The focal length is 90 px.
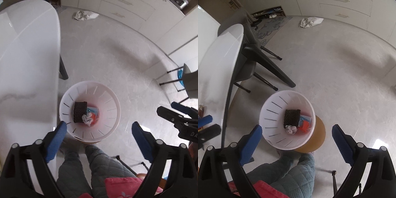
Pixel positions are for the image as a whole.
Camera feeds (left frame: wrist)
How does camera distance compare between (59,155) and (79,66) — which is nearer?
(59,155)

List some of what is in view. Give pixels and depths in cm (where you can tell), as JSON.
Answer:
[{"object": "white slotted waste bin", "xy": [109, 104], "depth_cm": 44.7}, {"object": "crumpled white bag", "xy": [85, 15]}, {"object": "white table", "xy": [17, 60]}, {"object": "crumpled paper ball", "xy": [87, 118], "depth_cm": 53.9}]

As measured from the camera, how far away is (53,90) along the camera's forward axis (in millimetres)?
131

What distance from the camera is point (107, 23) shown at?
114.1cm

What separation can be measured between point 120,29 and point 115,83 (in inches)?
38.25

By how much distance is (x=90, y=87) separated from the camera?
43.1cm

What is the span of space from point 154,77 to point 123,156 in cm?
110.6

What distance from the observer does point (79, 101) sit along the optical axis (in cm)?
53.2

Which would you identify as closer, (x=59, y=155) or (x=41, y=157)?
(x=41, y=157)

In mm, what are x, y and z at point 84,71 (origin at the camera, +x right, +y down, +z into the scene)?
(-149, -280, 919)

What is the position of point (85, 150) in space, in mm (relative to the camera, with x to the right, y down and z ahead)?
(-130, 480, 771)

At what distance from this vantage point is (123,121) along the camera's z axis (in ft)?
3.042

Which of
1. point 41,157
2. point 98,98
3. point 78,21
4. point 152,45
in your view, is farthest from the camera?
point 152,45

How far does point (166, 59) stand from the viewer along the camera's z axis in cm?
134.4

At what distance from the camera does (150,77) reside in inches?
44.40

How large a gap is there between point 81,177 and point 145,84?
1154 mm

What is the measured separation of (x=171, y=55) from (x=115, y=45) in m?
1.221

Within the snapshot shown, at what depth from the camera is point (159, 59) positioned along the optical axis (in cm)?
127.2
